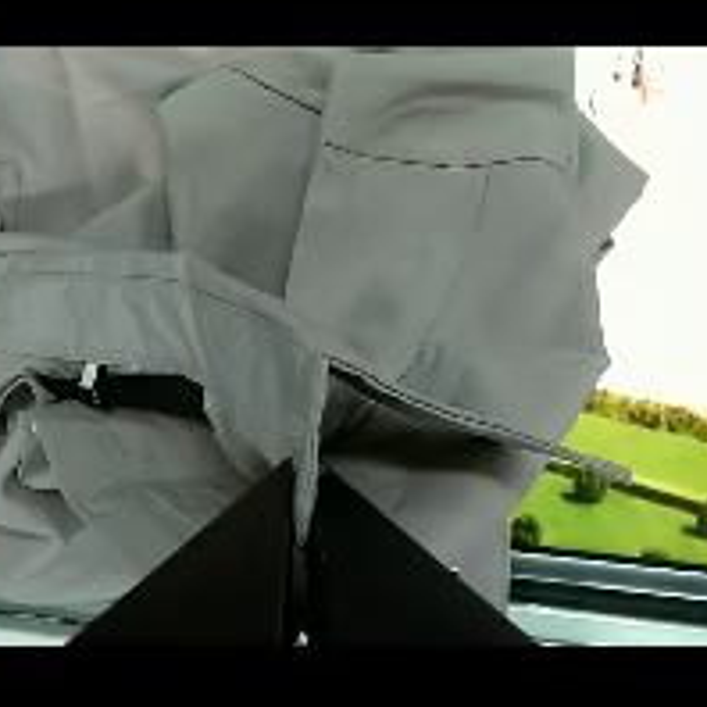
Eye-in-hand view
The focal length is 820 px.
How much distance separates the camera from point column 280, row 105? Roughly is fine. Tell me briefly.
Estimated at 41 centimeters.
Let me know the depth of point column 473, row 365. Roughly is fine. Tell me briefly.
Estimated at 38 centimeters.
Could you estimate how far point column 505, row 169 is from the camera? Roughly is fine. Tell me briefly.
It's roughly 38 centimeters from the lens.
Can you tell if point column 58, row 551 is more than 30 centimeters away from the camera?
yes
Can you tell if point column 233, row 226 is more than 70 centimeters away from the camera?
no
